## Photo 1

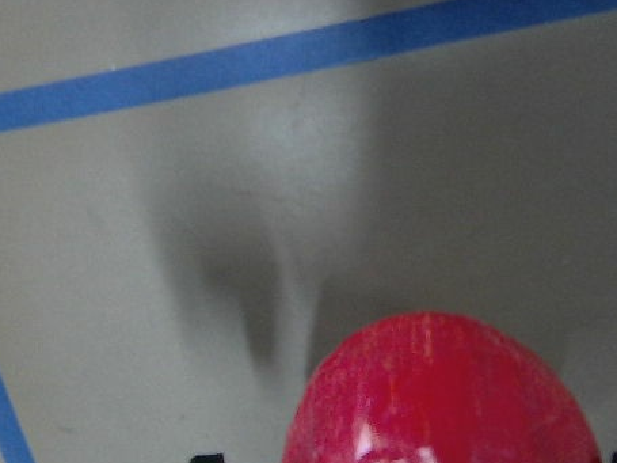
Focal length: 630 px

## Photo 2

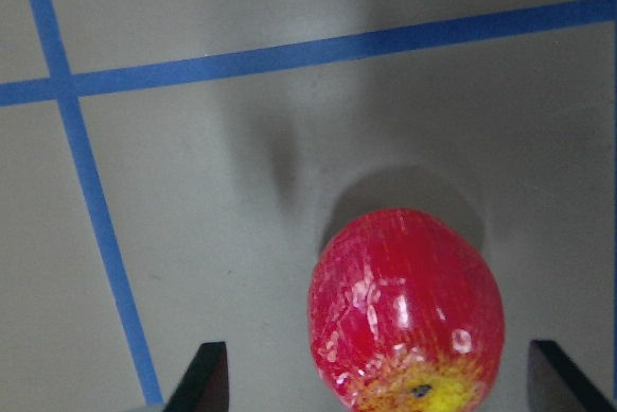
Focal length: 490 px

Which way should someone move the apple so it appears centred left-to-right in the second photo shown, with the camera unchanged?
left
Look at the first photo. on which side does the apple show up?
right
